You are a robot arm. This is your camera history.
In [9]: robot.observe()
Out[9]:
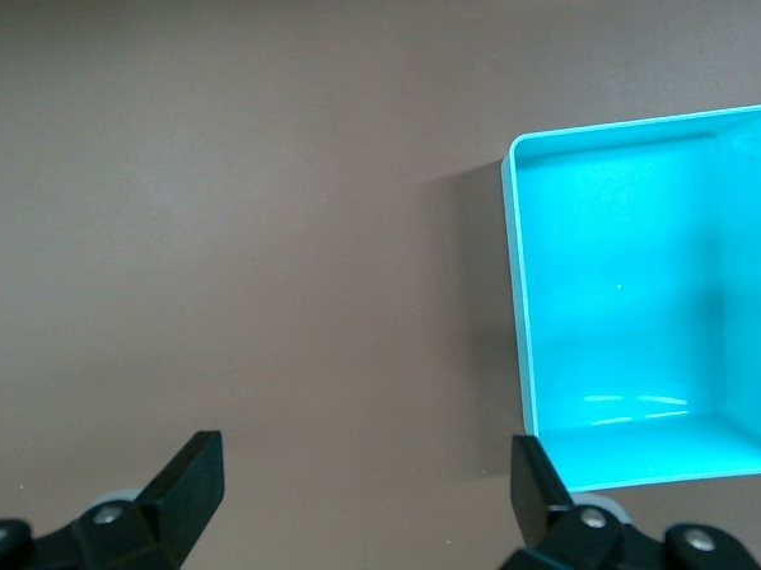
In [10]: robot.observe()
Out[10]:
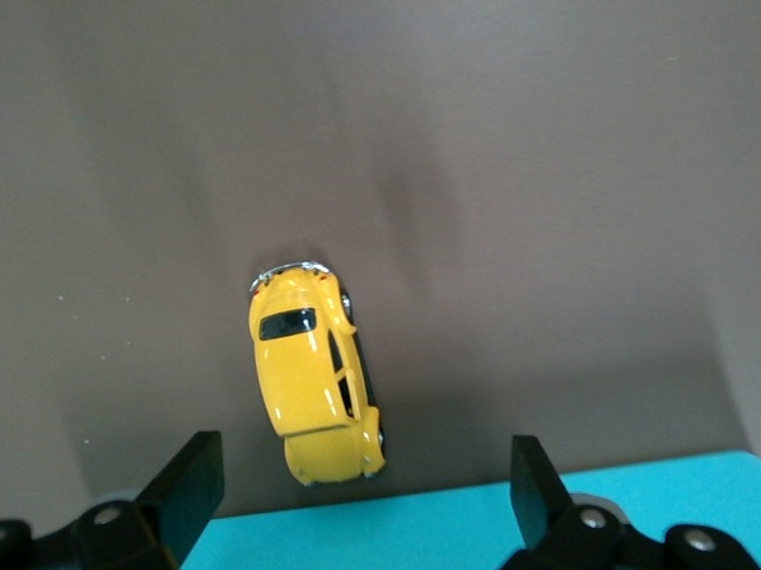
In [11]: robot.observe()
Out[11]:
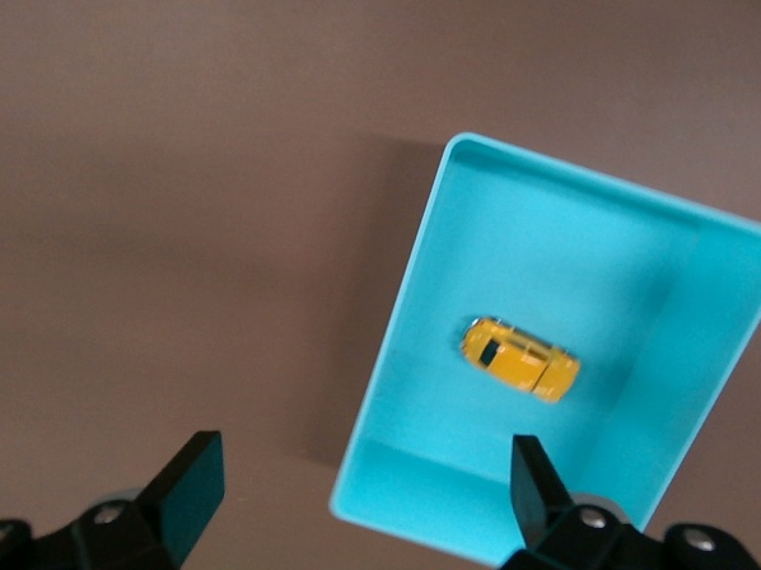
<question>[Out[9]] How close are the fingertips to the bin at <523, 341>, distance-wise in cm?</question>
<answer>32 centimetres</answer>
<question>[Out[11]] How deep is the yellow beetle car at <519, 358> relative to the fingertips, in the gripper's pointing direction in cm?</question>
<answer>26 centimetres</answer>
